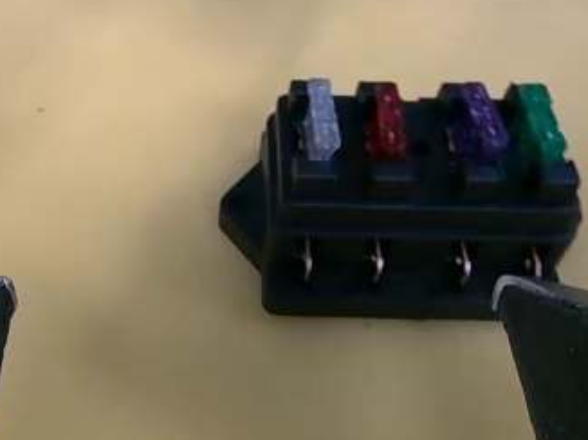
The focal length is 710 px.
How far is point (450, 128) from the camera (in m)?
0.147
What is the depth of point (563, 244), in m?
0.138
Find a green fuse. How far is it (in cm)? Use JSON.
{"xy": [536, 125], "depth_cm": 13.8}
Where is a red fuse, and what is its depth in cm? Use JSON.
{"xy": [388, 125], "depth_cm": 14.2}
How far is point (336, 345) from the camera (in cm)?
14.6
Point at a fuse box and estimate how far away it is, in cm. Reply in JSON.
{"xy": [383, 206], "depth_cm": 13.6}
